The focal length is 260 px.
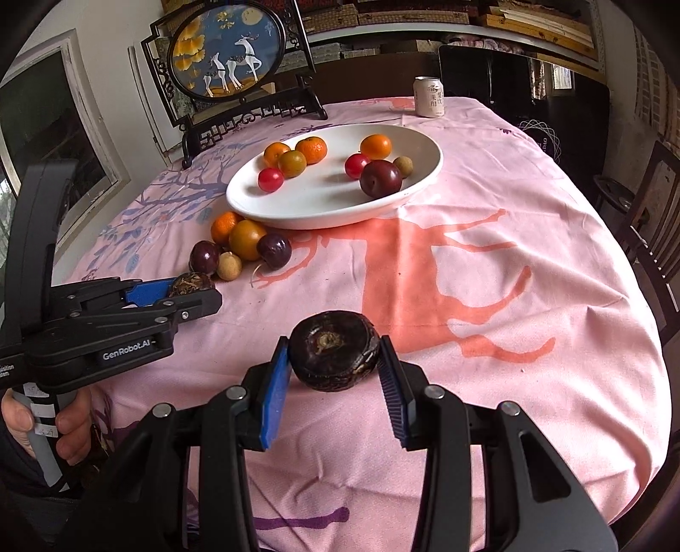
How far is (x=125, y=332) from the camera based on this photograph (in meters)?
0.09

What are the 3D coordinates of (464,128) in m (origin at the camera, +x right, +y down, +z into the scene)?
(0.223, -0.260, 0.361)

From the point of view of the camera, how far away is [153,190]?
1.671 ft

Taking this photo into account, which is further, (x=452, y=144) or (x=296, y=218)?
(x=452, y=144)

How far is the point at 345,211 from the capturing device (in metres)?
0.20

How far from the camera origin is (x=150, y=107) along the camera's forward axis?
99.8cm

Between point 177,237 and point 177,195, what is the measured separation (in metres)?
0.18

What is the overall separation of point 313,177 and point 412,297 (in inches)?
8.33

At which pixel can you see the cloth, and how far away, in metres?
[510,340], 0.121 metres

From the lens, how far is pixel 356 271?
20.1 centimetres

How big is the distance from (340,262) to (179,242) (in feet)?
0.73

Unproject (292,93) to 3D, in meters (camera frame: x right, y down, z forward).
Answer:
(-0.113, -0.477, 0.549)

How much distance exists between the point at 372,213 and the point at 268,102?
56.6 cm

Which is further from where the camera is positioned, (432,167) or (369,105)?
(369,105)

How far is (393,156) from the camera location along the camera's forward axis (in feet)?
1.02

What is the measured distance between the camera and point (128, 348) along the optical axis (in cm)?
8.9

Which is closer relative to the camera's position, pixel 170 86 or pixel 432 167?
pixel 432 167

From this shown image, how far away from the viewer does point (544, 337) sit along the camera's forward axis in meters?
0.12
